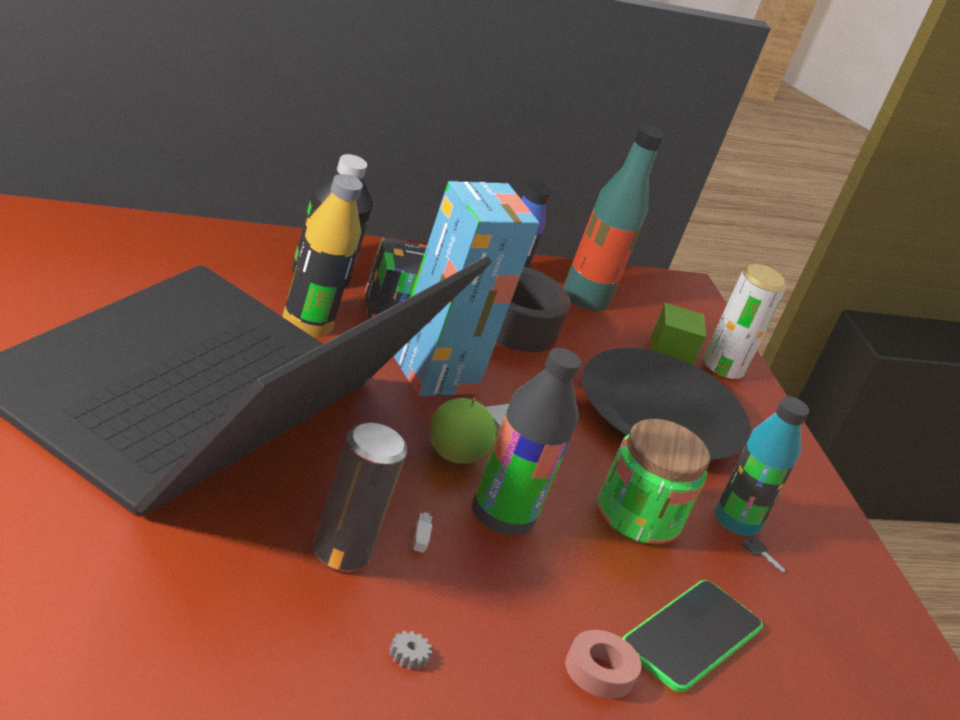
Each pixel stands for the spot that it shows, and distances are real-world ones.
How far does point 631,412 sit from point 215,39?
0.632 m

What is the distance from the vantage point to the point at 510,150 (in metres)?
2.075

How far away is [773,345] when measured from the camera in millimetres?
3206

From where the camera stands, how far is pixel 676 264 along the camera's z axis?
399.4 cm

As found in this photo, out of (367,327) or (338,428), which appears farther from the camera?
(338,428)

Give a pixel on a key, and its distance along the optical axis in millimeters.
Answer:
[760,550], 1676 millimeters

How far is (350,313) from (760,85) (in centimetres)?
341.4

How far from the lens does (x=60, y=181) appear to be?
6.345ft

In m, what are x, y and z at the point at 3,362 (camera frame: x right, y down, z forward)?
(-0.446, 0.002, 1.547)

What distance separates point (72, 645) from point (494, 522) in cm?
43.6

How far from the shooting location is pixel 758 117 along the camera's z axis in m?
4.916

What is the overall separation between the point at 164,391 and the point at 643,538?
1.598ft

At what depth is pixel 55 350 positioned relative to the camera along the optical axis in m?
1.585

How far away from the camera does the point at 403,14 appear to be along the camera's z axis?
1920 mm

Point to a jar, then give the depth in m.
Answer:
(654,481), 1.588 m

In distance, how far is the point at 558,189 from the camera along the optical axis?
2.132 metres

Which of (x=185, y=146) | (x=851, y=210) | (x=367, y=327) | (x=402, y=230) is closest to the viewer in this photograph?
(x=367, y=327)

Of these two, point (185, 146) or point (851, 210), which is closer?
point (185, 146)

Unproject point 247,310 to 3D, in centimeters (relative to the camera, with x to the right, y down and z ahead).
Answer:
(-24.5, -5.2, 173.8)
